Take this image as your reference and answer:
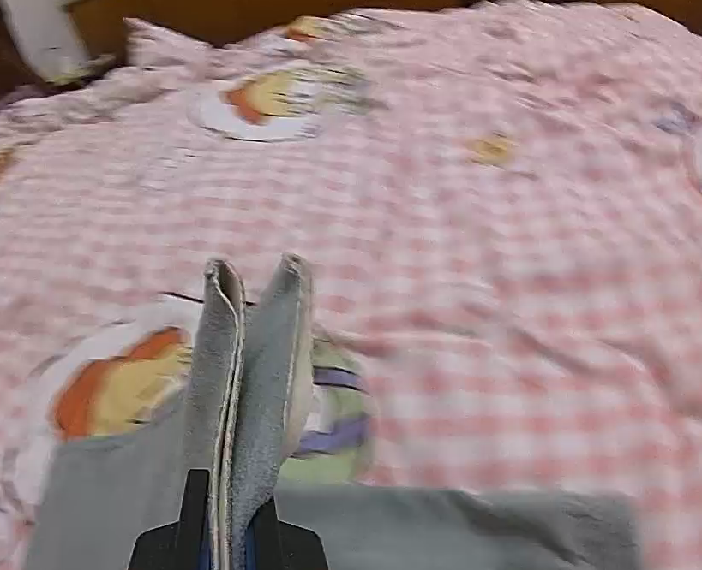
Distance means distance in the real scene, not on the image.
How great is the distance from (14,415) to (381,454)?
34.1cm

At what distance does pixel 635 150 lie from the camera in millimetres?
546

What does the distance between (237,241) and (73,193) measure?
1.129 ft

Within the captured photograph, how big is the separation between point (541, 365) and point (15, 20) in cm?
222.1

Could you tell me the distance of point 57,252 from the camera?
0.579m

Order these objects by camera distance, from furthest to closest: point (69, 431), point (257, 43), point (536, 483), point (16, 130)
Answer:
point (257, 43)
point (16, 130)
point (69, 431)
point (536, 483)

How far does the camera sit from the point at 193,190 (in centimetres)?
61.7

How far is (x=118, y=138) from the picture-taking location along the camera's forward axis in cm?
82.6

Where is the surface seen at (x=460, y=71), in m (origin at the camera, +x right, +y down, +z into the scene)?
(0.171, -0.310, 0.719)

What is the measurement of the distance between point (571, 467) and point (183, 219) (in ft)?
1.552

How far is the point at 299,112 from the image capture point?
748 millimetres

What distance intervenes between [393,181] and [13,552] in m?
0.499

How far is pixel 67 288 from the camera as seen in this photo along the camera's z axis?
1.750 feet

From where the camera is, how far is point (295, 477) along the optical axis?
33.0 centimetres

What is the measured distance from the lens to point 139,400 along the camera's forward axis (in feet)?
1.278

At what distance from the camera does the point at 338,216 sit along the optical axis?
0.530 meters

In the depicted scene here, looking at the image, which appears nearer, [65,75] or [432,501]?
[432,501]

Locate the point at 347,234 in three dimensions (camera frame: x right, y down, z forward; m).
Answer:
(-0.003, -0.048, 0.506)

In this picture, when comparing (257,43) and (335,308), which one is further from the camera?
(257,43)

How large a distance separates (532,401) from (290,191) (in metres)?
0.359

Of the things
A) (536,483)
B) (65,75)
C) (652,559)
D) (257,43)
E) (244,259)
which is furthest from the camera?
(65,75)

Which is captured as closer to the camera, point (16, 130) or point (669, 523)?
point (669, 523)

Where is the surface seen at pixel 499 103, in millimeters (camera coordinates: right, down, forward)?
(194, -229, 624)
